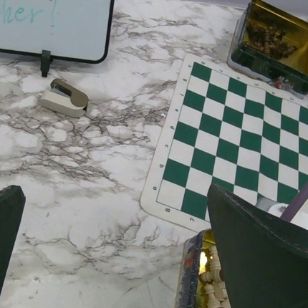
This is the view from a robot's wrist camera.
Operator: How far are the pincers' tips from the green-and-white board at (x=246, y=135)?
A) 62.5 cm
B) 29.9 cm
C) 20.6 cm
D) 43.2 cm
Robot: D) 43.2 cm
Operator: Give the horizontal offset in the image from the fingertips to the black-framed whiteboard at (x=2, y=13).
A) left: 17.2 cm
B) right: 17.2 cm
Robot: A) left: 17.2 cm
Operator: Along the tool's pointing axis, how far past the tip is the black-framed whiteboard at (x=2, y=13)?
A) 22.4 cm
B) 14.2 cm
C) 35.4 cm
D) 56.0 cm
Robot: C) 35.4 cm
